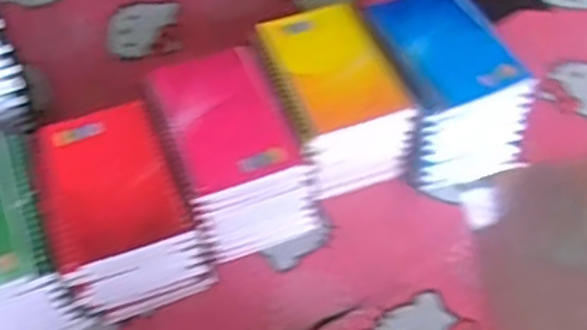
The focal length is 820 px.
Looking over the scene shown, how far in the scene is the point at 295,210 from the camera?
2.109 feet

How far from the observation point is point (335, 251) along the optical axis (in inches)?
26.01

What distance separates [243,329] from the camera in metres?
0.621

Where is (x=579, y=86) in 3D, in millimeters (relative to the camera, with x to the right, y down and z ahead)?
(269, -74, 760)

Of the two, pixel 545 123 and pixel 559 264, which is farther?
pixel 545 123

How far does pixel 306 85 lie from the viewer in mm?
654

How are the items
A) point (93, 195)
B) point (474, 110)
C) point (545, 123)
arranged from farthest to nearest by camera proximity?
point (545, 123), point (474, 110), point (93, 195)

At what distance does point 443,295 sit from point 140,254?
0.235 meters

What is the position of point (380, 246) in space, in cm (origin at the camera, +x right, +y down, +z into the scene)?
(7.1, 6.6, 66.3)

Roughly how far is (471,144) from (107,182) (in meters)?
0.291

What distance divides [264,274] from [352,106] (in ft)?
0.488

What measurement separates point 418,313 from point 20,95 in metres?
0.359

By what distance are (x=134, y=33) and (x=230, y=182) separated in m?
0.295

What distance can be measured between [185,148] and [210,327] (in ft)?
0.454

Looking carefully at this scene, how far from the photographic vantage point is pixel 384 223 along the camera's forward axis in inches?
26.67

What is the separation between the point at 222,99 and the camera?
0.632 metres

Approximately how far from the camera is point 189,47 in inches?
31.73

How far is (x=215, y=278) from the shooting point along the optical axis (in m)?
0.640

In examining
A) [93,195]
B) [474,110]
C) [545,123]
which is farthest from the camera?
[545,123]

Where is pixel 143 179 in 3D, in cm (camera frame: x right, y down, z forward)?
(-10.6, 1.0, 58.0)

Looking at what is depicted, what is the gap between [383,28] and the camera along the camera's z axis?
2.179ft

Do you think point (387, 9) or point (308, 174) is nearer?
point (308, 174)

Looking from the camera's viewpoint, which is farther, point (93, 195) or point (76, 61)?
point (76, 61)
